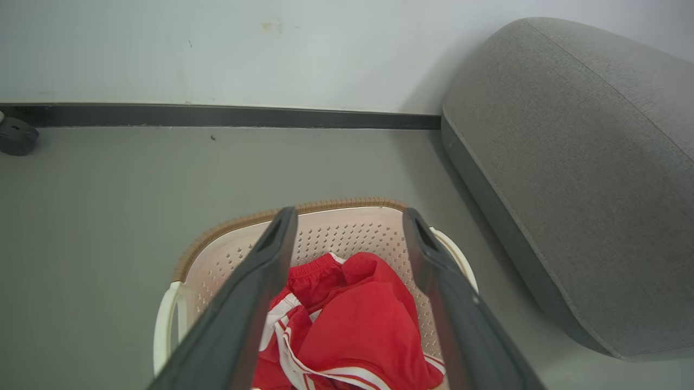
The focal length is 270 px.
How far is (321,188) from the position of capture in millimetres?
512

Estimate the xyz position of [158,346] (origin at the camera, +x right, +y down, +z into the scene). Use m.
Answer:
(-0.136, 0.100, 0.182)

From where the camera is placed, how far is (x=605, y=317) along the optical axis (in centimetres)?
33.5

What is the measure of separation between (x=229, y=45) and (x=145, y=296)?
1.323 feet

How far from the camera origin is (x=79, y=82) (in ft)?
1.337

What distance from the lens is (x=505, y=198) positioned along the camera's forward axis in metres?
0.456

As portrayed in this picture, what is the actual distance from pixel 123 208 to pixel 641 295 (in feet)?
2.352

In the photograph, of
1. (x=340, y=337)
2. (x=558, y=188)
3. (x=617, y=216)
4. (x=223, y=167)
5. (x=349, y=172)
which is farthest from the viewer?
(x=349, y=172)

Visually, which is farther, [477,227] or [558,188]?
[477,227]

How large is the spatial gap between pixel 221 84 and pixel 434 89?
0.456m

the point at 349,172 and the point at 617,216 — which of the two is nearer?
the point at 617,216

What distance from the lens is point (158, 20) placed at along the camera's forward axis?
0.369 metres

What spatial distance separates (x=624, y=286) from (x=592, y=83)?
272mm

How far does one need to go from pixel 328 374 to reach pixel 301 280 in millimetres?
130

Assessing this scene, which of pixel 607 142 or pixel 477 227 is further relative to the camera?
pixel 477 227

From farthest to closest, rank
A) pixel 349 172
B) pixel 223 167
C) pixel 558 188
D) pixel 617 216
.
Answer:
pixel 349 172 > pixel 223 167 > pixel 558 188 > pixel 617 216

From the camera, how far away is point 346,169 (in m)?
0.556

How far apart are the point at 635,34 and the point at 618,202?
56.7 cm

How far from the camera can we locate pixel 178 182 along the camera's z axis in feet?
1.450

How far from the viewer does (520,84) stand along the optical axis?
1.364ft

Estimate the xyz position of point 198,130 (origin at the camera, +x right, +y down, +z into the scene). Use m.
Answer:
(-0.297, -0.152, 0.513)

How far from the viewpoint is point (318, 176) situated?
52.7 cm

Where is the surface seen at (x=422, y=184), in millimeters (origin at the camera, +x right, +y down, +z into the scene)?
(165, -51, 591)
